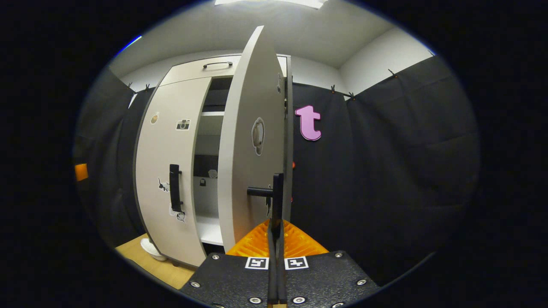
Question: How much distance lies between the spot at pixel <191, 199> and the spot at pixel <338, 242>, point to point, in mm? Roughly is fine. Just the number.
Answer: 1092

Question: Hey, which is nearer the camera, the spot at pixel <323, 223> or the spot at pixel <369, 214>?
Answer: spot at pixel <369, 214>

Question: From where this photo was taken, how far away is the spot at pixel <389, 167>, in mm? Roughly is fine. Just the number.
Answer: 617

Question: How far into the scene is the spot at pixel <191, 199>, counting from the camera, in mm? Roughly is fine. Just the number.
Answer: 317

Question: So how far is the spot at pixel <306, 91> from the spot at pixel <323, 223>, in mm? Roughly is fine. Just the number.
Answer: 1193

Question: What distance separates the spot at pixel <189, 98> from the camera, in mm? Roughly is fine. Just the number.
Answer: 346

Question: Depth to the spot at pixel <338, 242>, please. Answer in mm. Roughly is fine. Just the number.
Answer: 806

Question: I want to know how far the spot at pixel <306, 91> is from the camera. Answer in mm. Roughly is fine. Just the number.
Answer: 1012

